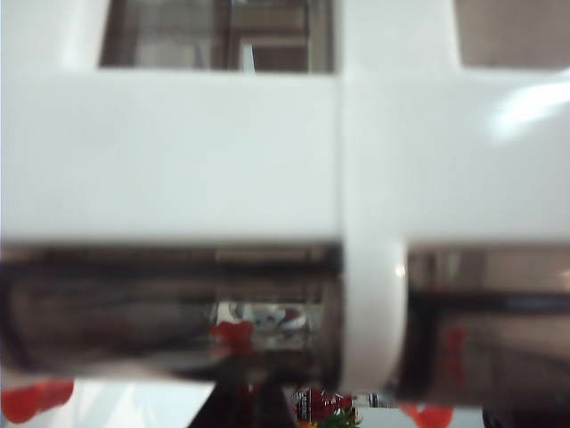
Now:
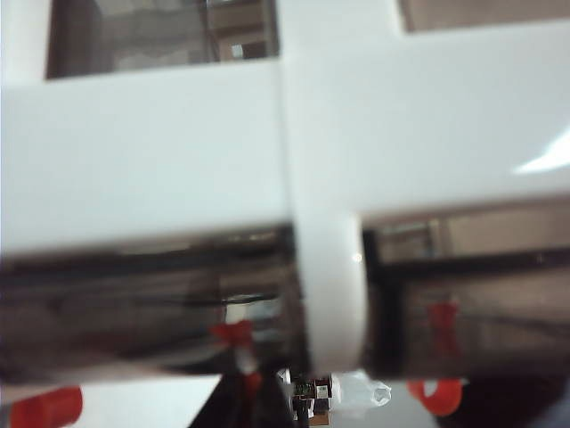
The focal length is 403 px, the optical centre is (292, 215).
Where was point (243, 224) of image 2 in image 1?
moved
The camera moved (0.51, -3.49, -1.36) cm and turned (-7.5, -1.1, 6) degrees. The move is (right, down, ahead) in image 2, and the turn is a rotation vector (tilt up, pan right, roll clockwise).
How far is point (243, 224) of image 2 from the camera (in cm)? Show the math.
In image 1: it moved, so can't triangulate
Estimated depth ≈ 6.0 cm
